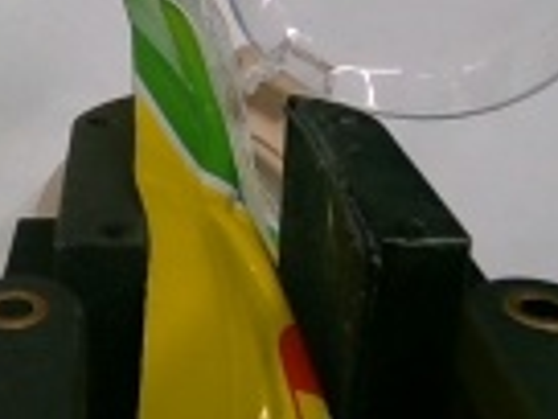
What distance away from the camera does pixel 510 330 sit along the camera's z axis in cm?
7.6

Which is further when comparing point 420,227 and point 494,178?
point 494,178

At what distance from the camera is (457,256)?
8.2 centimetres

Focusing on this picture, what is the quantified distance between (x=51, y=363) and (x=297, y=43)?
0.529 feet

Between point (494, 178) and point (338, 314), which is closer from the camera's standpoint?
point (338, 314)

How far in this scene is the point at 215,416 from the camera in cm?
8.3

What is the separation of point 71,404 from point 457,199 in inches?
12.91

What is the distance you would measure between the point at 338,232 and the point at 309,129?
0.017 metres

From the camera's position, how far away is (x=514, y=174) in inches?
15.72

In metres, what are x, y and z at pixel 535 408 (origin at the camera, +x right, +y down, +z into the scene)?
(0.018, 0.014, 0.068)

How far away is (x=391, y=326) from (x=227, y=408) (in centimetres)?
1.7

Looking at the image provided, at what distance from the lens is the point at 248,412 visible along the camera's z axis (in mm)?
84

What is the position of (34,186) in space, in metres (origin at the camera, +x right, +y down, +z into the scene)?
(-0.082, -0.007, 0.289)

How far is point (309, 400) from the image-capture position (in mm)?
89

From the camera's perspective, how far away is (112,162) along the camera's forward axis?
0.096 meters

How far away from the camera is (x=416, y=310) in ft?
0.272

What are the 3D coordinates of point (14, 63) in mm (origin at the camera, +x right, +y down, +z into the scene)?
(-91, -50, 296)

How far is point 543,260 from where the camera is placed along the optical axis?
1.294 ft

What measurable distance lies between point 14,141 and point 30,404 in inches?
9.47

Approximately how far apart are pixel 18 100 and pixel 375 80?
13.3 centimetres
